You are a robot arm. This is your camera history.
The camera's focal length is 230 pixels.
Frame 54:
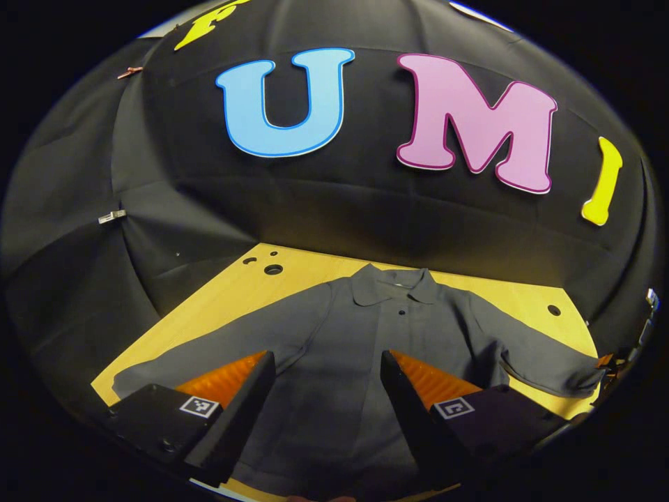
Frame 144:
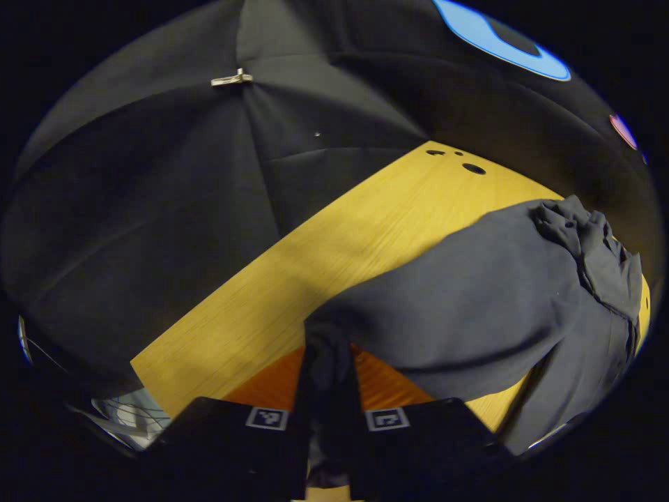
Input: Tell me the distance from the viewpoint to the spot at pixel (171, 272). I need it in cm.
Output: 48.3cm
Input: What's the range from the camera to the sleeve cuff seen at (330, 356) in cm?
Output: 11.4cm
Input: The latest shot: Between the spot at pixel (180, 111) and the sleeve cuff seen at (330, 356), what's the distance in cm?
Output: 57.5cm
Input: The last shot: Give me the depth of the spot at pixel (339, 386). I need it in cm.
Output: 8.6cm
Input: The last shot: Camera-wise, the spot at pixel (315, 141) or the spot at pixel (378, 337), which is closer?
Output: The spot at pixel (378, 337)
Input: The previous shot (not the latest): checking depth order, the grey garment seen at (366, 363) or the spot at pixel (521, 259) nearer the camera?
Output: The grey garment seen at (366, 363)
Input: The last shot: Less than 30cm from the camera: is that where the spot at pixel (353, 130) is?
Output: No
